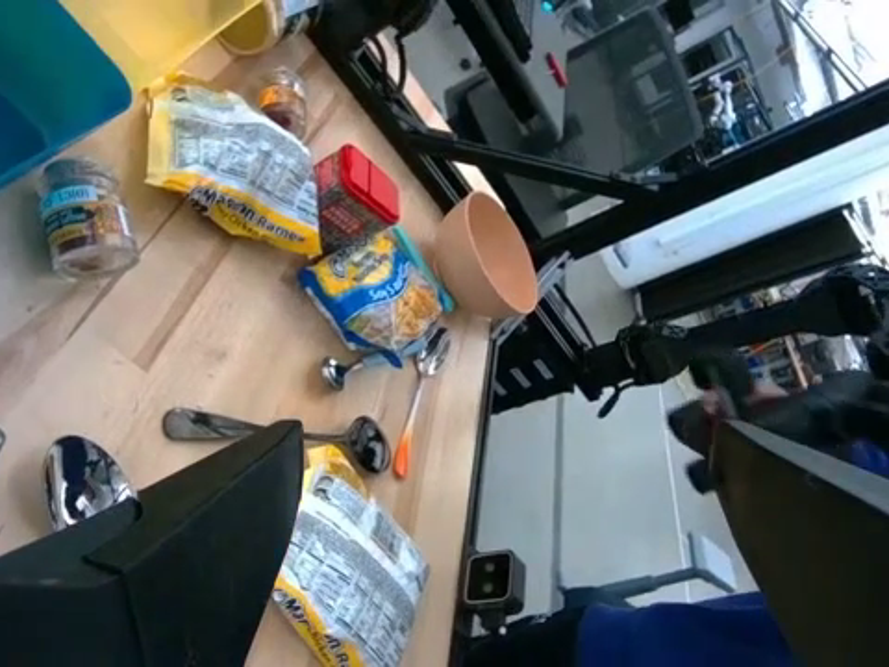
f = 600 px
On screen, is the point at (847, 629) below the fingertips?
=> yes
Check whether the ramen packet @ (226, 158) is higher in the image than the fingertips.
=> yes
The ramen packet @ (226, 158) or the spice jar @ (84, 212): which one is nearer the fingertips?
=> the spice jar
